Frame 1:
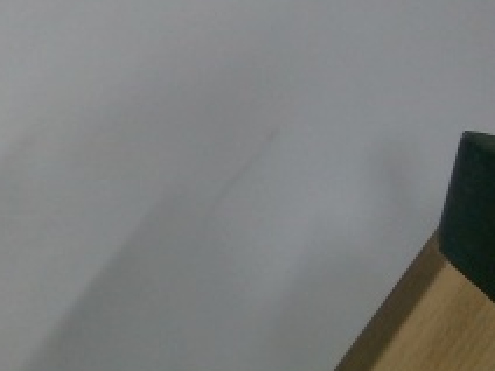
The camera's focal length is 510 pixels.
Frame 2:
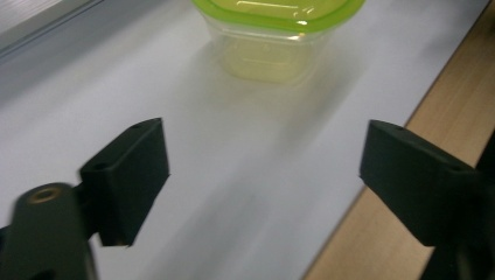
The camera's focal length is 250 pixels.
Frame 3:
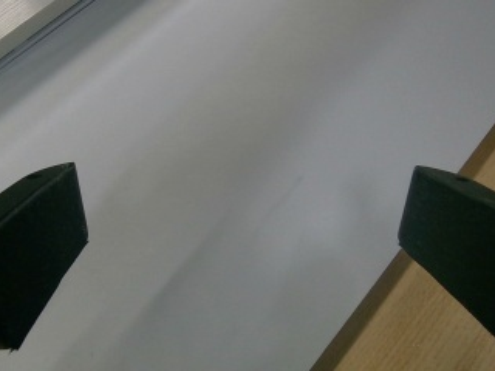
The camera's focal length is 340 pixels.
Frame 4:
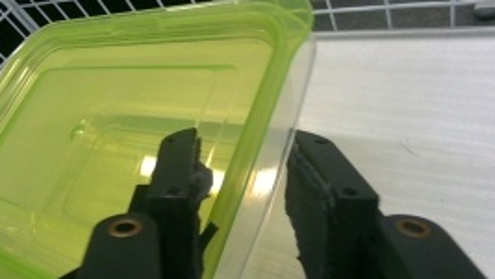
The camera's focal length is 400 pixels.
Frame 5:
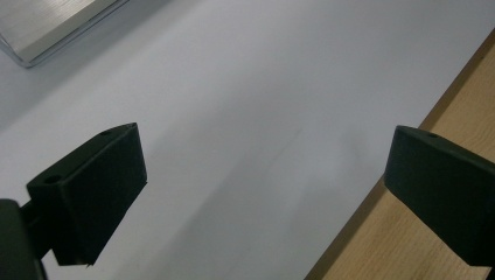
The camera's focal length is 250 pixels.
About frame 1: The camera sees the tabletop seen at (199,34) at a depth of 156mm.
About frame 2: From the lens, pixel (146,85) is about 180mm away.
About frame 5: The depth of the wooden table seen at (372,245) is 120mm.
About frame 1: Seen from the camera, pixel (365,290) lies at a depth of 121mm.
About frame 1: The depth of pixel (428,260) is 130mm.
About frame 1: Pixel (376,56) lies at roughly 148mm from the camera.
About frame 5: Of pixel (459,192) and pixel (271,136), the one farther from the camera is pixel (271,136).
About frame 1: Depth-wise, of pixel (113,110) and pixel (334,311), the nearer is pixel (334,311).
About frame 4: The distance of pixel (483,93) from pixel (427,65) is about 24mm.
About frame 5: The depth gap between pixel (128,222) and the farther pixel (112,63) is 63mm.
